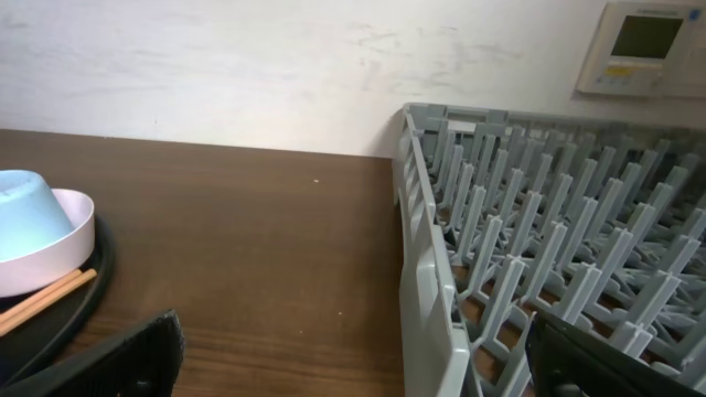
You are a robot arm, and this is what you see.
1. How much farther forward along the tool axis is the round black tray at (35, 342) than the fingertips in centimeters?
About 12.9cm
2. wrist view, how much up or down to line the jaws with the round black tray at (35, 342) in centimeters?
14.4cm down
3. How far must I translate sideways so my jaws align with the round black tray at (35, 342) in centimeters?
24.3cm to the left
